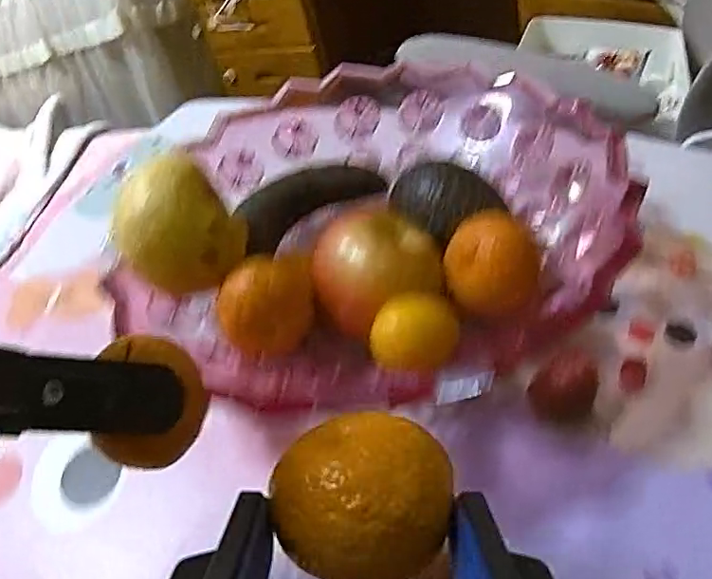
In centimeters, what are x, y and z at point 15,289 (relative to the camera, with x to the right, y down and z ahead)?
(-28.1, -0.7, 42.2)

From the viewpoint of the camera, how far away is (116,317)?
0.835ft

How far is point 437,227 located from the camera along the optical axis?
0.283 m

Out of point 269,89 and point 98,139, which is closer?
point 98,139

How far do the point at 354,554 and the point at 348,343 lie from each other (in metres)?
0.185

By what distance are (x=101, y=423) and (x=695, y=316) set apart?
0.282 meters

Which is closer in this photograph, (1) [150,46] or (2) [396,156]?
(2) [396,156]

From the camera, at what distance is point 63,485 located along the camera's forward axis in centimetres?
27.6

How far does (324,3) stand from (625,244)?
1.297 metres

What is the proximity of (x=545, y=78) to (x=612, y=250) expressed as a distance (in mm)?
284

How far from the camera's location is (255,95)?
1.521m

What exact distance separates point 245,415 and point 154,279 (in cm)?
8.3

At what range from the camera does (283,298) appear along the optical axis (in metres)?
0.257

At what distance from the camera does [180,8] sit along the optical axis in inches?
56.34

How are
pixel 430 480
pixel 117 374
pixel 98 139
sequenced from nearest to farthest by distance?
1. pixel 430 480
2. pixel 117 374
3. pixel 98 139

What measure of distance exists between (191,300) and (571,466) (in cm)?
20.5

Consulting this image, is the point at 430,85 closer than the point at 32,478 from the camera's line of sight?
No

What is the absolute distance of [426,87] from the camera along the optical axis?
37.1 centimetres

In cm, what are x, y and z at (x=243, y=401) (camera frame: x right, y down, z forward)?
(-4.1, 4.0, 20.5)

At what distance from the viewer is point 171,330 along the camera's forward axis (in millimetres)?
268

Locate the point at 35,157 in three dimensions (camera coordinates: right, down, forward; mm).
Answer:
(-553, -243, 883)

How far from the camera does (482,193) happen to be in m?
0.289

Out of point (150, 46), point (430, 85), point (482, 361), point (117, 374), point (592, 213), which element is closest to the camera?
point (117, 374)
